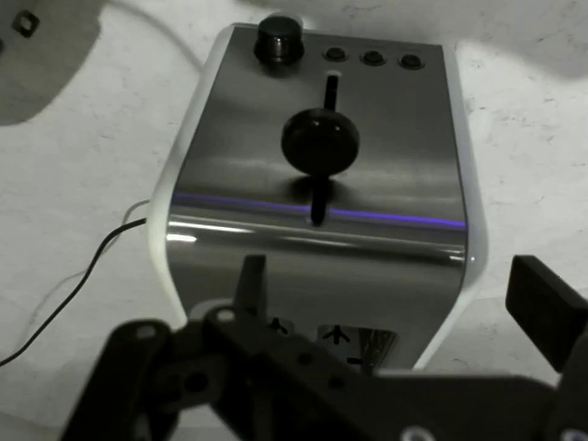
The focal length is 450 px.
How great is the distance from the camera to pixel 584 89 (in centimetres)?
31.5

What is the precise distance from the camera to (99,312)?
724mm

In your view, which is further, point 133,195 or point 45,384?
point 45,384

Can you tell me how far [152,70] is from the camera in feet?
1.139

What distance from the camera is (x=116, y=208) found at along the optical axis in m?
0.496

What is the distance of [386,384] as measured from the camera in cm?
8.6

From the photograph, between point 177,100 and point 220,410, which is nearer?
point 220,410

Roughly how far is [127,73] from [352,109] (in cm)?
20.5

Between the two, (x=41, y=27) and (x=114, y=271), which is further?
(x=114, y=271)

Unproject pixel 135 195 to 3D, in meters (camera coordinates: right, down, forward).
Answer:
(-0.165, -0.026, 0.474)

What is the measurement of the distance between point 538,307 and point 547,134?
26.3cm

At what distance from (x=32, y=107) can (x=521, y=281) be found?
40.6cm

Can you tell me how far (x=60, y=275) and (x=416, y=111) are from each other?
57.6cm

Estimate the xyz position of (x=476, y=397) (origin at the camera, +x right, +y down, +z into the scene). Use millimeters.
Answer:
(36, 35, 88)

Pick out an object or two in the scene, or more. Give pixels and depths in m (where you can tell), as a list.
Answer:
- black cord (83, 280)
- silver toaster (384, 184): 0.207 m
- pale desk (574, 171): 0.375 m
- dark dial (278, 41): 0.248 m

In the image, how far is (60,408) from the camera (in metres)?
0.832

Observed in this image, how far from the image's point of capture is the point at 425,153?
21.9 centimetres

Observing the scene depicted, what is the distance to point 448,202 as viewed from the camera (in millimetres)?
202
